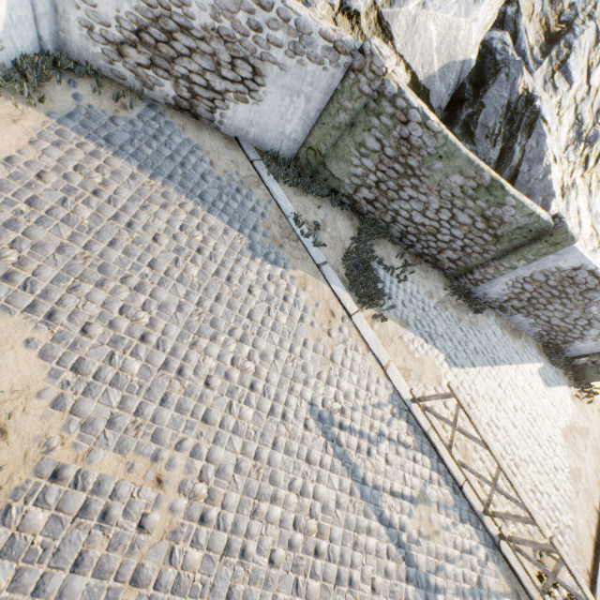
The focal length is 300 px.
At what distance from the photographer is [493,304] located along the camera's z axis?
10305mm

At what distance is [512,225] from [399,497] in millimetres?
7098

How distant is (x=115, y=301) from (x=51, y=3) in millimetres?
5570

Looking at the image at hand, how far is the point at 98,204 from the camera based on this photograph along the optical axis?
5336mm

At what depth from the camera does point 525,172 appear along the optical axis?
28.9ft

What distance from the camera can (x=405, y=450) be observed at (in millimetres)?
6496

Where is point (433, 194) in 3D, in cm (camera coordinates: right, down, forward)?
(344, -272, 773)

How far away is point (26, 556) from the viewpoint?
342 centimetres

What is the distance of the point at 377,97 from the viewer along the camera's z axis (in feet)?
20.8

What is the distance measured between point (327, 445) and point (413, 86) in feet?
30.9

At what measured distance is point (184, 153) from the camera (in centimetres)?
668

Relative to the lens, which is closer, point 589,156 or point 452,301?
point 452,301

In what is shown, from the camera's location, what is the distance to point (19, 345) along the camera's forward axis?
161 inches

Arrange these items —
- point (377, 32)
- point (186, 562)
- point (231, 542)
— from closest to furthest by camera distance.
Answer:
point (186, 562) → point (231, 542) → point (377, 32)

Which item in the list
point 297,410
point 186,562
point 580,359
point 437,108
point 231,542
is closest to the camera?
point 186,562

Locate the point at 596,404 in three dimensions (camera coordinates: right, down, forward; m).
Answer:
(11.48, 4.05, 11.61)

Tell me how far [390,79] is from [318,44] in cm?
158

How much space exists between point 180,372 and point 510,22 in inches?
579

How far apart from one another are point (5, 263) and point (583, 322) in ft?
48.3

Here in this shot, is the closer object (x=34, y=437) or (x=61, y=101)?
(x=34, y=437)

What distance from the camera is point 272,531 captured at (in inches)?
185

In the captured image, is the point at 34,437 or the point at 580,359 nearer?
the point at 34,437

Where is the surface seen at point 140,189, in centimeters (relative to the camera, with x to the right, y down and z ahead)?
(-311, -214, 583)
